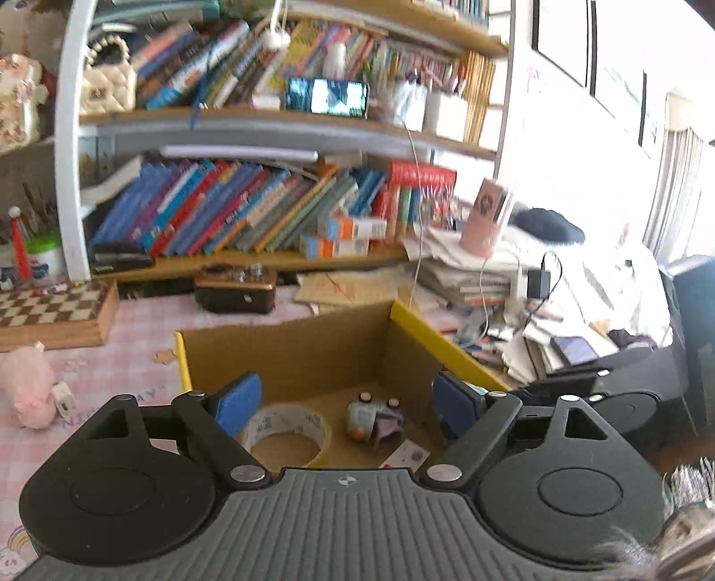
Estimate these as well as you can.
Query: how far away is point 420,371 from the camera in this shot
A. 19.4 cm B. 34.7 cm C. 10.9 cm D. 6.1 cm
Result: B. 34.7 cm
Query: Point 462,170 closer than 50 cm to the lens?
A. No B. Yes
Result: A. No
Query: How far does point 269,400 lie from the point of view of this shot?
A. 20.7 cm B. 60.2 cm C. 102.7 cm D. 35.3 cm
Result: D. 35.3 cm
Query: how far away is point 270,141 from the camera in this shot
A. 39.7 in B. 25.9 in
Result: B. 25.9 in
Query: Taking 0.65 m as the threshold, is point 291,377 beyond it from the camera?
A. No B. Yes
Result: A. No
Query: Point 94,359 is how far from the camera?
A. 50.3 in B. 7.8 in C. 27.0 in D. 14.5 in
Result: D. 14.5 in
